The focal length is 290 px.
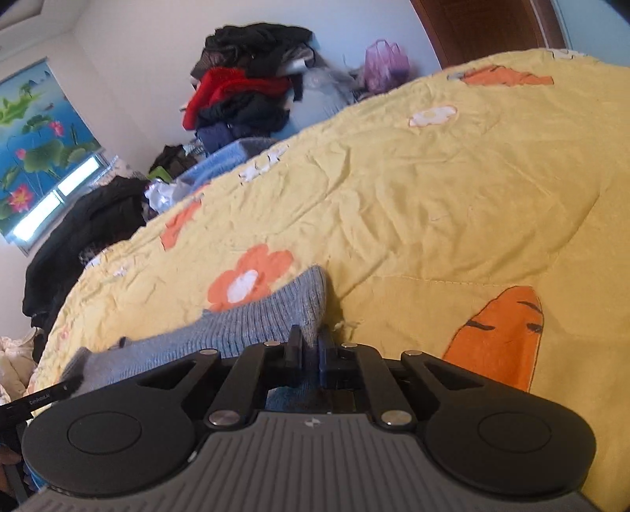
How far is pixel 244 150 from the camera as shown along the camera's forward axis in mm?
761

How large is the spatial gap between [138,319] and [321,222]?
26.7 centimetres

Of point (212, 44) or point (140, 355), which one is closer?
point (140, 355)

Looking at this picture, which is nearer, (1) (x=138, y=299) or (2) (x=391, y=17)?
(1) (x=138, y=299)

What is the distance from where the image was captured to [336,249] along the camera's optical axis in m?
0.217

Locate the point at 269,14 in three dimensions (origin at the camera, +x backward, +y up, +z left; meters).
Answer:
(-1.536, 1.809, 0.313)

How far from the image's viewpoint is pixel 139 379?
0.207 feet

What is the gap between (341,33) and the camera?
5.224 ft

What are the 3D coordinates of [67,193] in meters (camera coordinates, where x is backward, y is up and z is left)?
(-1.733, 0.577, 2.024)

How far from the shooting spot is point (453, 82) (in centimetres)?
35.0

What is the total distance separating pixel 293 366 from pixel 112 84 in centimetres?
328.4

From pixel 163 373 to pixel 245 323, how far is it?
109 mm

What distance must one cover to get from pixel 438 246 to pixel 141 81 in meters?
2.976

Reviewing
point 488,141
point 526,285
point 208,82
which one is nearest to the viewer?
point 526,285

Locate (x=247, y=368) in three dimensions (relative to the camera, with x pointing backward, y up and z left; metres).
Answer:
(-0.080, -0.031, 0.019)

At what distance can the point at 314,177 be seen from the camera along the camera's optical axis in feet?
1.082

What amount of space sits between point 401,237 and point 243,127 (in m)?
1.526

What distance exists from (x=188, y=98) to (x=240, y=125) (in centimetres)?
116.3

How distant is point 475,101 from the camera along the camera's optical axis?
0.275 m

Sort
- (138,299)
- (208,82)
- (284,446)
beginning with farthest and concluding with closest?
(208,82) → (138,299) → (284,446)

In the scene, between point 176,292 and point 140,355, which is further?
point 176,292

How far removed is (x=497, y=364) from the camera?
9.7 centimetres

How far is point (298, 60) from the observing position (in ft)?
4.895
